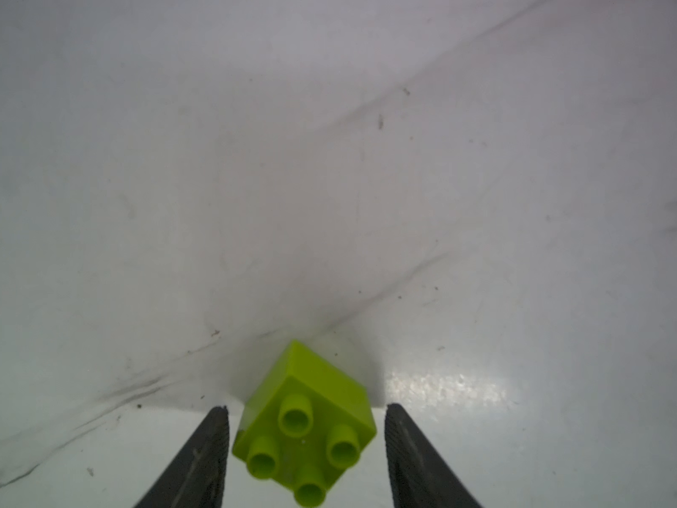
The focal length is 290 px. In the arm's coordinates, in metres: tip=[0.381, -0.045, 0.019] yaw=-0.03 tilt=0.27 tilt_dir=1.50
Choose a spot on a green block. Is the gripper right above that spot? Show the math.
Green block: pixel (307, 427)
Spot straight below the gripper: (301, 416)
Error right in the picture ≈ 0.001 m
Error up in the picture ≈ 0.017 m (measured in the arm's xy plane; from this camera angle, the point appears below the landing spot)
Picture right, in the arm's axes = (cos(yaw), sin(yaw)) = (cos(-0.03), sin(-0.03)) = (1.000, -0.030)
Picture up, in the arm's axes = (-sin(yaw), cos(yaw)) = (0.030, 1.000)
Move = error right × picture right + error up × picture up = 0.001 × (1.000, -0.030) + 0.017 × (0.030, 1.000) = (0.002, 0.017) m
Target = tip + move = (0.381, -0.045) + (0.002, 0.017) = (0.383, -0.028) m
Distance to move = √(0.002² + 0.017²) = 0.017 m
Lined up (within 0.02 m)? 0.017 < 0.02, so yes
